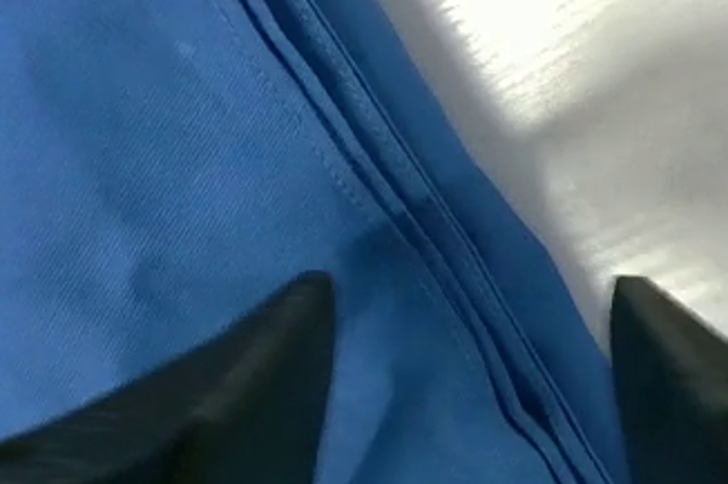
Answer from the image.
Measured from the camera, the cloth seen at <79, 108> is 15 cm away.
